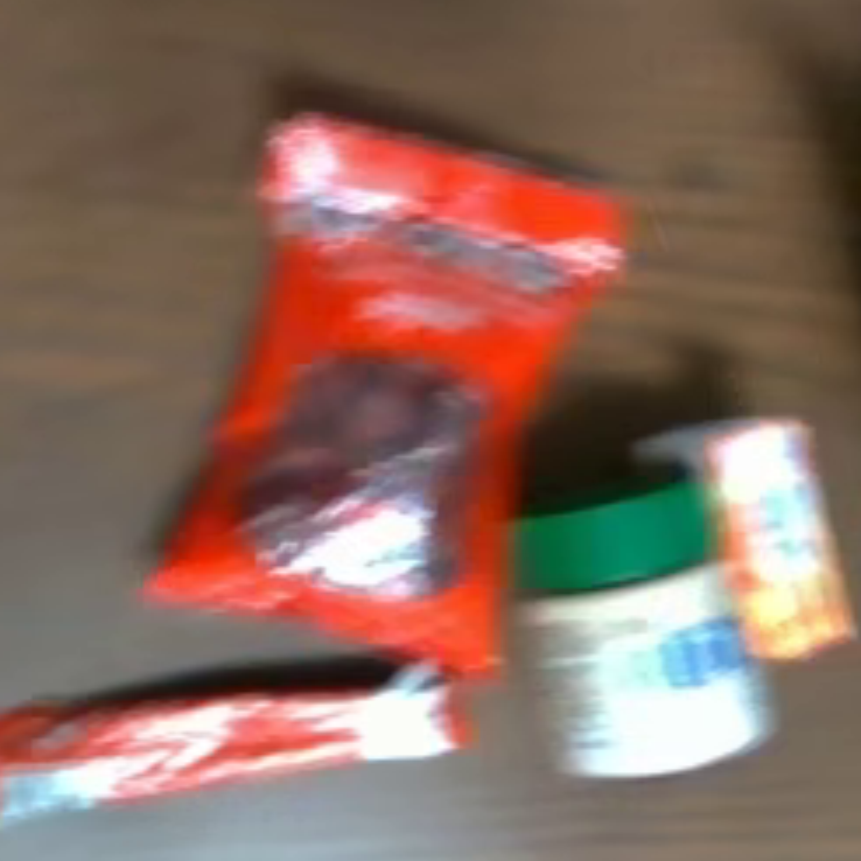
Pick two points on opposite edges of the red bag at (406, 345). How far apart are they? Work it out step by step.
Physical size ≈ 15.4 cm
Endpoints: (329, 629), (459, 153)
Apparent size = √((459 - 329)² + (629 - 153)²) = 493 px
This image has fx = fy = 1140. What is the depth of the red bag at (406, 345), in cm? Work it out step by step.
Distance = focal length · physical size / apparent size = 1140 · 15.4 / 493 = 35.6 cm
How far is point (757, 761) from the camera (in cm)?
41.1
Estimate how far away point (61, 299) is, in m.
0.356
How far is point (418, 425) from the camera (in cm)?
34.8
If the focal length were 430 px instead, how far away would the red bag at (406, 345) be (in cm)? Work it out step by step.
Distance = focal length · physical size / apparent size = 430 · 15.4 / 493 = 13.4 cm
